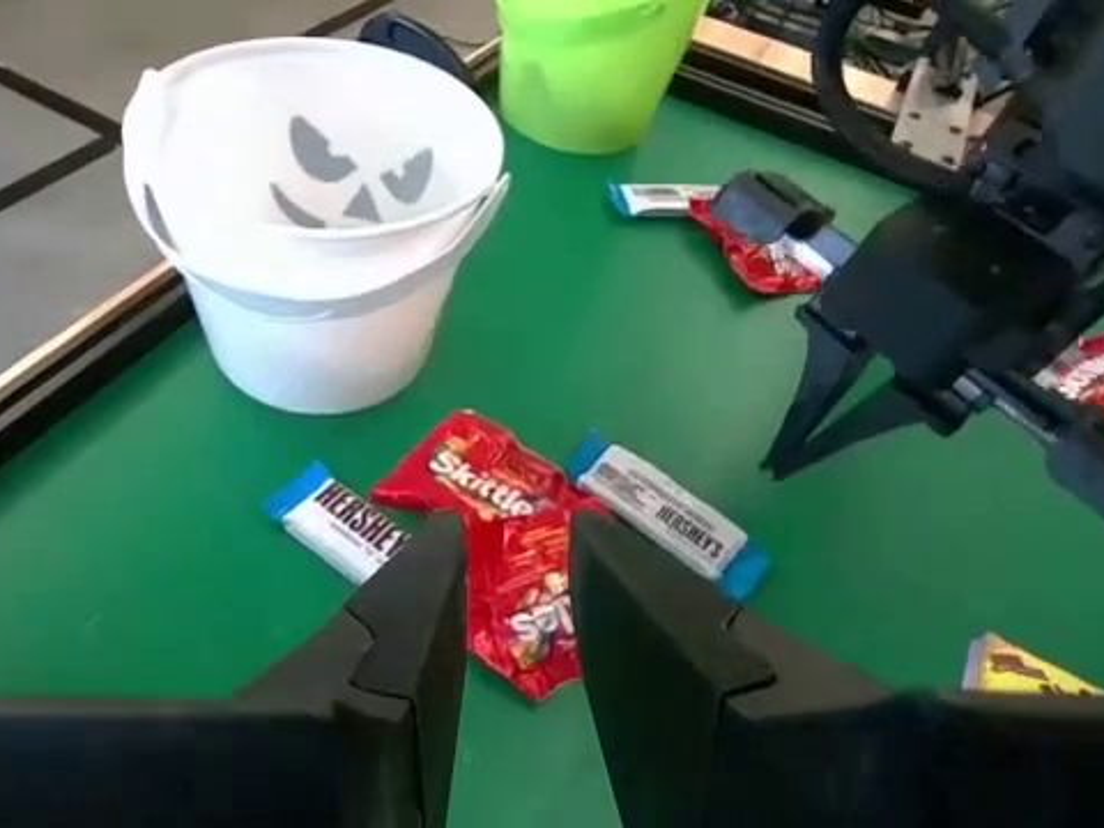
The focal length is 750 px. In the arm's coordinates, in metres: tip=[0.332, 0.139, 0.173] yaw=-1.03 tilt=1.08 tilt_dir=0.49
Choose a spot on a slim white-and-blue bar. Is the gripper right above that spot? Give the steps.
Slim white-and-blue bar: pixel (668, 520)
Going straight down, the gripper lands: below the image
Offset right in the image ≈ 0.096 m
Offset up in the image ≈ 0.125 m
Image right, in the arm's axes = (cos(yaw), sin(yaw)) = (cos(-1.03), sin(-1.03)) = (0.515, -0.857)
Image up, in the arm's axes = (-sin(yaw), cos(yaw)) = (0.857, 0.515)
Move = offset right · image right + offset up · image up = 0.096 · (0.515, -0.857) + 0.125 · (0.857, 0.515) = (0.157, -0.018) m
New position = tip + move = (0.332, 0.139) + (0.157, -0.018) = (0.489, 0.121) m
Distance to move = √(0.157² + (-0.018)²) = 0.158 m
Lined up (within 0.02 m)? 0.158 ≥ 0.02, so no
